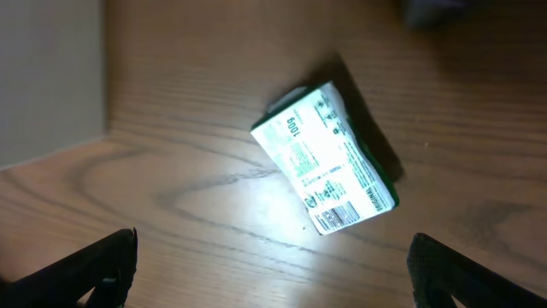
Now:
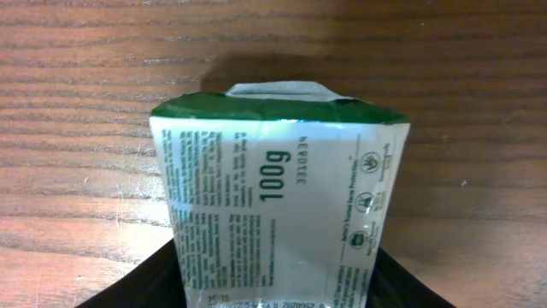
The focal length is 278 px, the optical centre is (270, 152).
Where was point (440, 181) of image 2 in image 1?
[416, 142]
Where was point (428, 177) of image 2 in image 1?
[409, 139]
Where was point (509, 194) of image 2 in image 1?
[455, 155]
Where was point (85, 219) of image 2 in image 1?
[234, 139]
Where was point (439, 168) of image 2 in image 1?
[416, 135]
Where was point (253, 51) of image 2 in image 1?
[325, 67]
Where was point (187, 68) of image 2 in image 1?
[293, 72]
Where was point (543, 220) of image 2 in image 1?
[474, 172]
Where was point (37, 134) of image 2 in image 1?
[220, 97]
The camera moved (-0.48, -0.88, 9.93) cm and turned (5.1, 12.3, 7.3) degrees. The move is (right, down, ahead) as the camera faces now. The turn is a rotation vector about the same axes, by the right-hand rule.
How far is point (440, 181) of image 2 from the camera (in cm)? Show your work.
Match in image 1: (416, 142)
Lens distortion: small
Without the rotation = (416, 142) rotated by (-5.1, -12.3, -7.3) degrees = (346, 153)
Parallax in x = 346 − 440 = -94 px
Pixels from centre = 346 − 270 = 76 px
Depth = (focal length × move right − pixels from centre × move ahead) ÷ parallax = (278 × (-0.48) − 76 × 9.93) ÷ (-94) = (-133.44 − 754.68) ÷ (-94) = -888.12 ÷ (-94) = 9.4 cm
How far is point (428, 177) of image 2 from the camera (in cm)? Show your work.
Match in image 1: (409, 139)
Lens distortion: small
Without the rotation = (409, 139) rotated by (-5.1, -12.3, -7.3) degrees = (340, 151)
Parallax in x = 340 − 428 = -88 px
Pixels from centre = 340 − 270 = 70 px
Depth = (focal length × move right − pixels from centre × move ahead) ÷ parallax = (278 × (-0.48) − 70 × 9.93) ÷ (-88) = (-133.44 − 695.1) ÷ (-88) = -828.54 ÷ (-88) = 9.4 cm
